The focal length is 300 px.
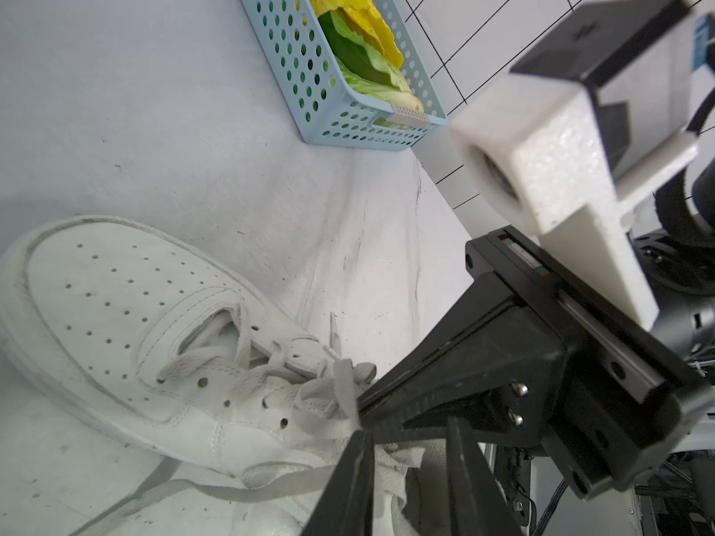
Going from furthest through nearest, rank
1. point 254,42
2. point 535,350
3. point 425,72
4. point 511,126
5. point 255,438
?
point 425,72, point 254,42, point 255,438, point 535,350, point 511,126

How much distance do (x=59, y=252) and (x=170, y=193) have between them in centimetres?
9.0

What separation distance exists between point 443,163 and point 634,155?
0.509 meters

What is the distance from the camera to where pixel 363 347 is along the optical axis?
28.6cm

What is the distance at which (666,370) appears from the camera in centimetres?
7.3

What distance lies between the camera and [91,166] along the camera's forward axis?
200 millimetres

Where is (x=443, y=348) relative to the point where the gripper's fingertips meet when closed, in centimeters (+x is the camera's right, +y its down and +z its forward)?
(2.2, -2.2, 1.9)

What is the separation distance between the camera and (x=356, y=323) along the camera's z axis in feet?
0.952

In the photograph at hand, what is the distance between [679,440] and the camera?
0.078 metres

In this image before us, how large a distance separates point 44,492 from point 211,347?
91mm

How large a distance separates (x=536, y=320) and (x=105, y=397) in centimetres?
16.7

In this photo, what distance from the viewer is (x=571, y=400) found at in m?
0.100

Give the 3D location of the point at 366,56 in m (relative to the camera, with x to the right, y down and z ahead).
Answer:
(0.012, -0.204, 0.311)

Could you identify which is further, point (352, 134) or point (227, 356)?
point (352, 134)

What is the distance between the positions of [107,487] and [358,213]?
0.883 ft

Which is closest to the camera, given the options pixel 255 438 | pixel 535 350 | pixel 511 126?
pixel 511 126

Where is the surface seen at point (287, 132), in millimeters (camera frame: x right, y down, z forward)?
(-67, -126, 312)

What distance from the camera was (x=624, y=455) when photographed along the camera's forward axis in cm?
8.3

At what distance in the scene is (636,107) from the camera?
0.054 metres

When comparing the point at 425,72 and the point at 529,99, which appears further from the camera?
the point at 425,72

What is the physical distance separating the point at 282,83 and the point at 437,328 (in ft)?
0.988

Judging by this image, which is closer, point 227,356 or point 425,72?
point 227,356

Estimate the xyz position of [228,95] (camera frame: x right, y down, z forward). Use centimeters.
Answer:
(-11.0, -14.2, 28.0)

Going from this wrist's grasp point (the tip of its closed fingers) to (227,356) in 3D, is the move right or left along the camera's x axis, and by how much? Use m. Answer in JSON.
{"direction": "left", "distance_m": 0.070}

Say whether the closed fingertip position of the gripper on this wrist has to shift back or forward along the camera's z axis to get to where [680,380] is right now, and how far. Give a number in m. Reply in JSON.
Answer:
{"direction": "back", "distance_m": 0.024}

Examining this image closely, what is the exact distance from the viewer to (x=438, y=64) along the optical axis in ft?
1.480

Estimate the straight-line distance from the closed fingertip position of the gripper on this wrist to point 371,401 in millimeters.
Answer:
26
